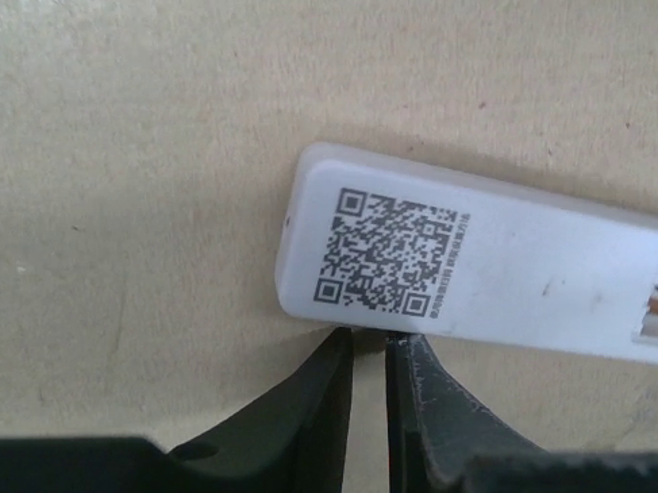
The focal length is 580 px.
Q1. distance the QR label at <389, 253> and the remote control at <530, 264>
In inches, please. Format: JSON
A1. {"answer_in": 1.3}

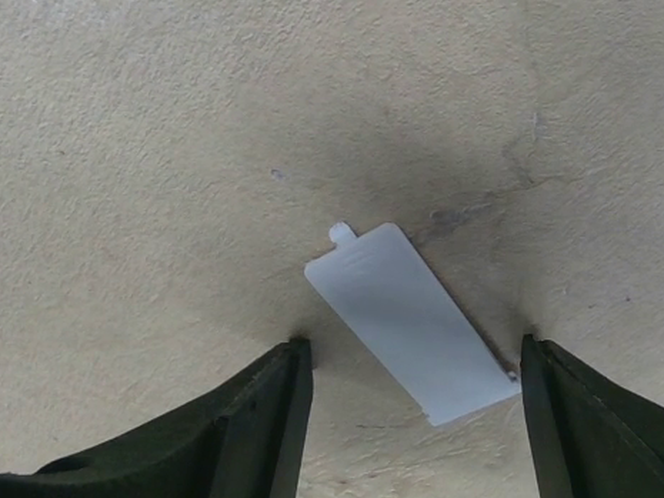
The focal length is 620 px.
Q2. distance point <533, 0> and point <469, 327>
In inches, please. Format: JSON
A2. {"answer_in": 2.9}

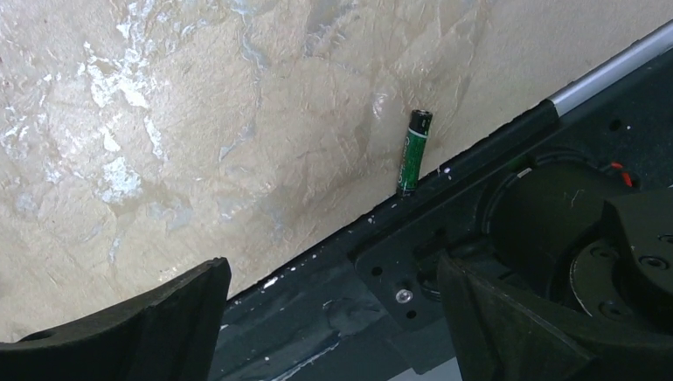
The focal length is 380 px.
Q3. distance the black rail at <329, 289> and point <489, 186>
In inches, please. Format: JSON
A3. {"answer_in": 4.1}

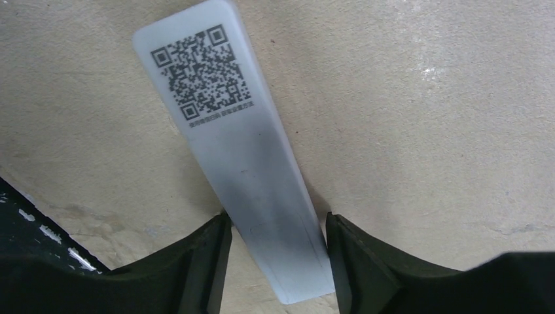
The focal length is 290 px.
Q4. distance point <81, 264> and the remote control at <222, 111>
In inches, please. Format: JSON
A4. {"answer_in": 5.2}

